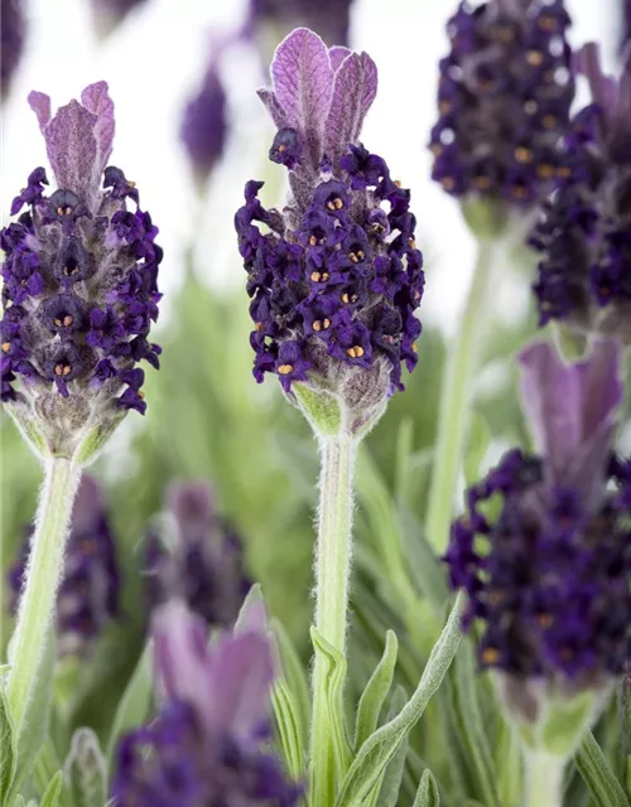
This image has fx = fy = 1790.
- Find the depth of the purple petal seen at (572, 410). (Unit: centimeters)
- 16 centimeters
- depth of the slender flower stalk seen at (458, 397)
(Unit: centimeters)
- 26 centimeters
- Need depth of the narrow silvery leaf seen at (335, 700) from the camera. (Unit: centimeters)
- 19 centimeters
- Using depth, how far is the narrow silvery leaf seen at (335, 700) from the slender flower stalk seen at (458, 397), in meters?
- 0.08 meters
